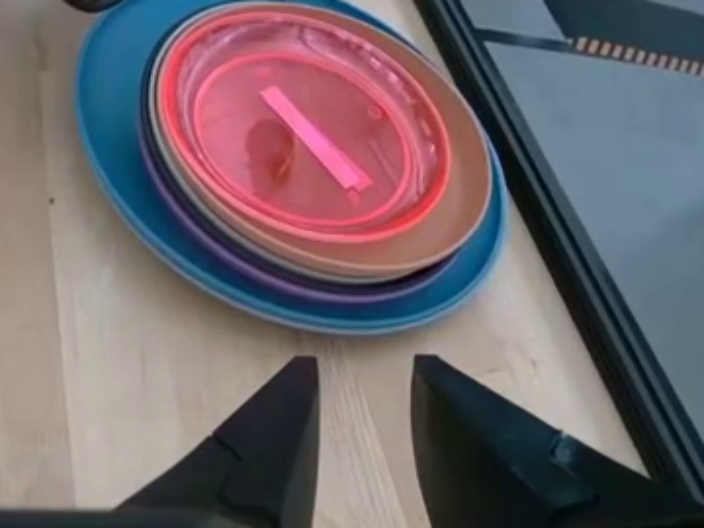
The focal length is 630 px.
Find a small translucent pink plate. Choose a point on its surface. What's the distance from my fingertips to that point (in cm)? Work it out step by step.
Where the fingertips would meet: at (361, 378), depth ≈ 10.9 cm
Small translucent pink plate: at (298, 132), depth ≈ 34.0 cm
Forward = object depth − fingertip depth = 34.0 − 10.9 = 23.1 cm
Right of the fingertips ≈ -1.2 cm
Down from the fingertips ≈ -9.3 cm
Distance = √(forward² + right² + down²) = √(23.1² + (-1.2)² + (-9.3)²) = 24.9 cm
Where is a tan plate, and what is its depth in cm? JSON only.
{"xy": [442, 210], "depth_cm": 33.9}
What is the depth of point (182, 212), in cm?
29.7
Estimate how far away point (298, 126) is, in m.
0.343
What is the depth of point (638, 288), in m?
1.791
